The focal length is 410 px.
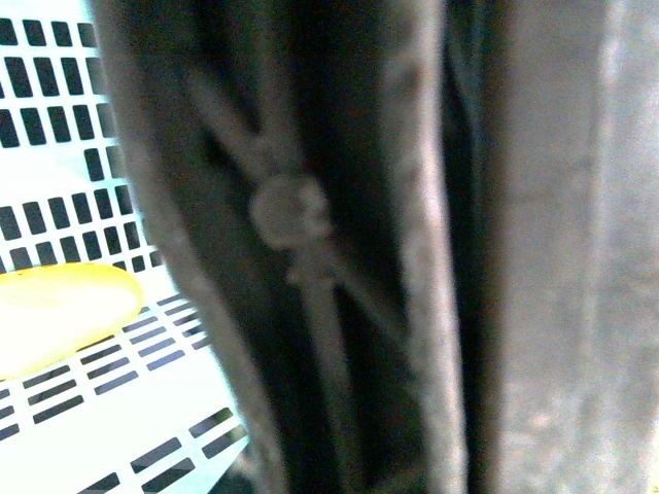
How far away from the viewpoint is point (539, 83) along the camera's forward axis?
0.062m

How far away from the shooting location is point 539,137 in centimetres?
6.4

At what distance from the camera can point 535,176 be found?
0.217 feet

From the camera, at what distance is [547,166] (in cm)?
6.5
